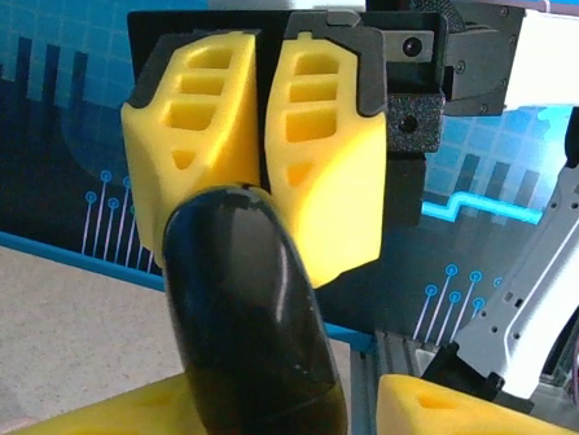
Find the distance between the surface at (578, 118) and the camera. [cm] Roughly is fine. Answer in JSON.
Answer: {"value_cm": 42}
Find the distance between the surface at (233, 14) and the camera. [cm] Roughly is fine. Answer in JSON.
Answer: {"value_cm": 15}
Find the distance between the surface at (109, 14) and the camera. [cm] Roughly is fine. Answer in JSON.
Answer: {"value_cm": 70}
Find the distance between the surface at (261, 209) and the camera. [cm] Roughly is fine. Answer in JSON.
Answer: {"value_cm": 7}
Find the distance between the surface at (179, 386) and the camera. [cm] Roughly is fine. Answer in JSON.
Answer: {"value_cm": 8}
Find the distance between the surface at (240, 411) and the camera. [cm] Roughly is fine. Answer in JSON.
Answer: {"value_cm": 7}
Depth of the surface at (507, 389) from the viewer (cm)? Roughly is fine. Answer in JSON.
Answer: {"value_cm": 40}
